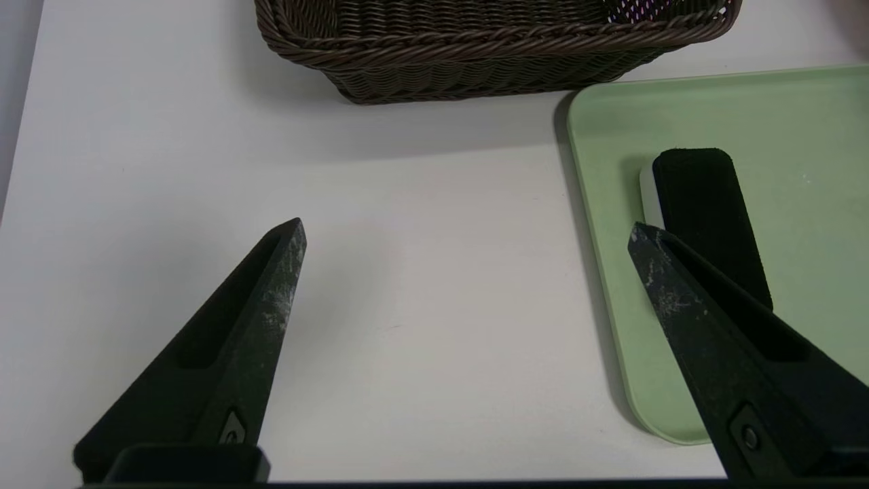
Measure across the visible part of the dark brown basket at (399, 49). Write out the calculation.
Physical size ≈ 24.3 cm
Opposite edges: (275, 51), (667, 51)
Size in the image = 667 - 275 = 392 px
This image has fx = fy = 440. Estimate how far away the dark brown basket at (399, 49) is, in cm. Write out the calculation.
Distance from the camera = focal length * physical size / size in the image = 440 * 24.3 / 392 = 27.3 cm
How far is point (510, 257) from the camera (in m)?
0.317
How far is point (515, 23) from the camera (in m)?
0.372
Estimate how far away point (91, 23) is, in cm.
37.4
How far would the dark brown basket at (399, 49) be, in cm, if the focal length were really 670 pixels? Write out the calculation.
Distance from the camera = focal length * physical size / size in the image = 670 * 24.3 / 392 = 41.5 cm
